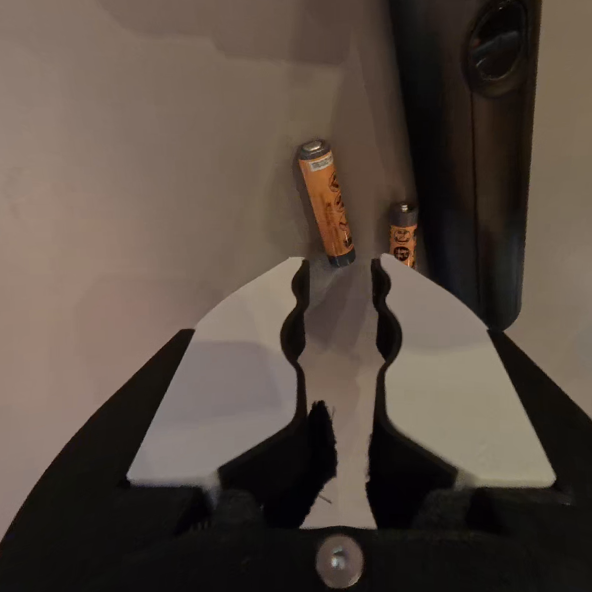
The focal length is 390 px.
The range from the camera to the point at <507, 183> is 12.4 centimeters.
Judging by eye, the point at <150, 106> is 10.5 centimeters from the camera.
The segment joining the point at <150, 106> and the point at <344, 493> has a length of 24.7 centimeters.
The point at <471, 216> has a depth from the camera of 12.9 centimeters.
